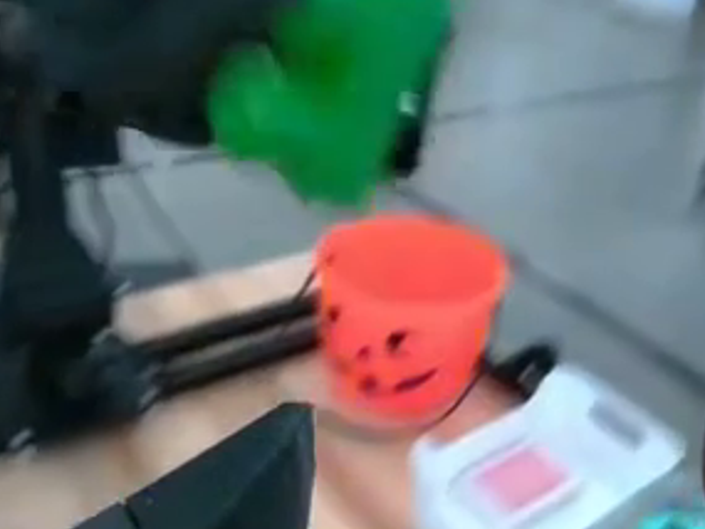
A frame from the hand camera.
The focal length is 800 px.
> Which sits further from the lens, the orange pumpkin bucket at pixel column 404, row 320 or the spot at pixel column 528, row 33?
the spot at pixel column 528, row 33
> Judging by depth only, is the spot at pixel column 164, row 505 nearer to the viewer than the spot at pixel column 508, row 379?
yes
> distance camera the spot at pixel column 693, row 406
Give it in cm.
218.2 cm
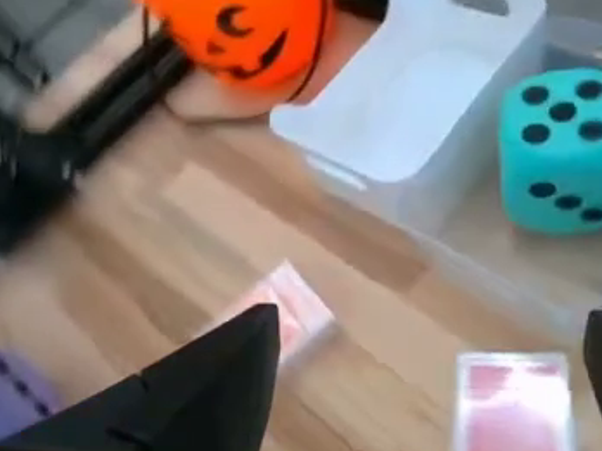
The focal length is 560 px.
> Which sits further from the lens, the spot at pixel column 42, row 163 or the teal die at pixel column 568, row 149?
the spot at pixel column 42, row 163
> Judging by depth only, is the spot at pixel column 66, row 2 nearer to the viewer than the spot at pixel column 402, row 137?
no
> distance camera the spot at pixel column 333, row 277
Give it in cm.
43.1 cm
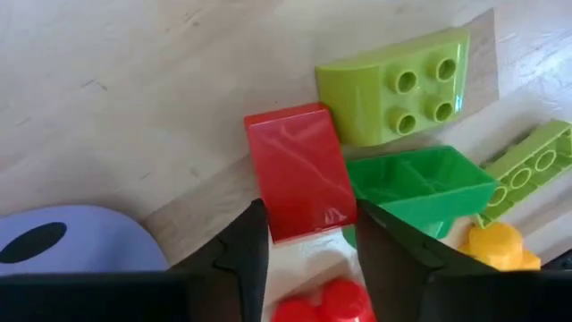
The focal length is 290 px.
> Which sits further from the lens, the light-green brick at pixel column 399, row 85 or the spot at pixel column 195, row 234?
the spot at pixel column 195, row 234
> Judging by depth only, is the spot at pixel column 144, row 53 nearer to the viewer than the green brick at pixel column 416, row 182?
yes
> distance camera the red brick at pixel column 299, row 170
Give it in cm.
10.0 cm
